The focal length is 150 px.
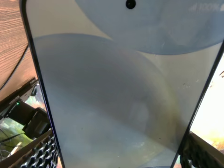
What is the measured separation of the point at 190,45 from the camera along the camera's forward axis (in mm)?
60

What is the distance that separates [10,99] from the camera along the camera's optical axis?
458 mm

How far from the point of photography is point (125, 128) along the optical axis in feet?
0.265

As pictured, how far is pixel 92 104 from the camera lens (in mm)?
76

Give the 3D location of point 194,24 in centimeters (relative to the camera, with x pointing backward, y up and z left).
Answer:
(-5.6, 2.2, -3.1)

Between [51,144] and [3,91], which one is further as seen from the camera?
[3,91]

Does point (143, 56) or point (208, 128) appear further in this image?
point (208, 128)

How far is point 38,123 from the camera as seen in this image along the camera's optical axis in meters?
0.448

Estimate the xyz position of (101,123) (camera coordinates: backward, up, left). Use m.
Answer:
(-0.080, -0.021, 0.005)

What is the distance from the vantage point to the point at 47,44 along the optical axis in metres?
0.063

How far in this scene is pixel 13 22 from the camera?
292 millimetres

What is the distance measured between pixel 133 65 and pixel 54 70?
35 millimetres

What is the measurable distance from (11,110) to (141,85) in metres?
0.508

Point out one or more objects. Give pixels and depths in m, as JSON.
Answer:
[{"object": "phone", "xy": [118, 93], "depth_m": 0.073}]

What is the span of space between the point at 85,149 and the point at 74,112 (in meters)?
0.026

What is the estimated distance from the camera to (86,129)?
83mm

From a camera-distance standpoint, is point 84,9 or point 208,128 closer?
point 84,9

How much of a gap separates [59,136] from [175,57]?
0.073 metres
